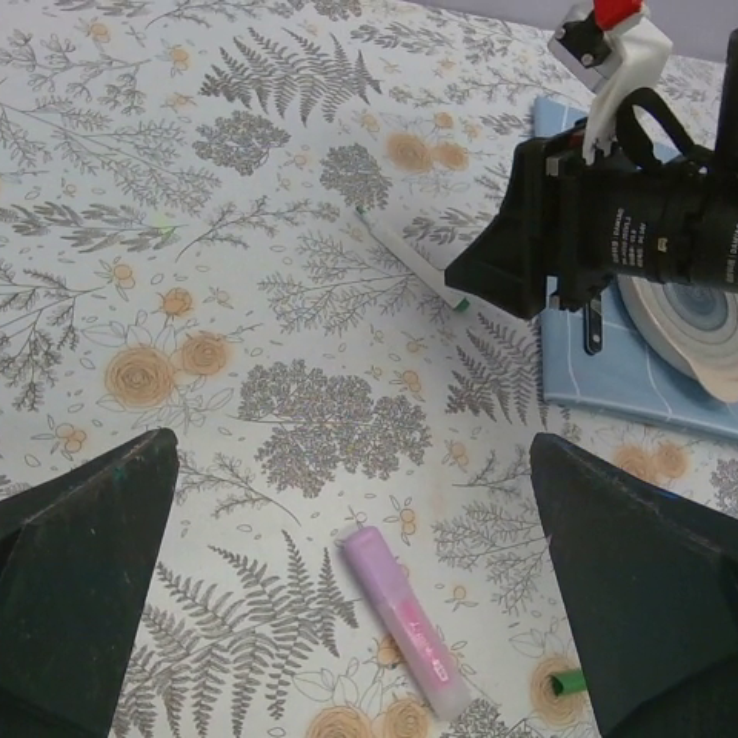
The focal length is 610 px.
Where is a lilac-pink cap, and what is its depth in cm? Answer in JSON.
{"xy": [368, 554], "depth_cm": 34.9}
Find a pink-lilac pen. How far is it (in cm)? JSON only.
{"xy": [386, 585], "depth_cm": 34.6}
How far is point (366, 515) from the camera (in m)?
0.38
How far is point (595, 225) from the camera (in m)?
0.32
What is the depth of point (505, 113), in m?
0.56
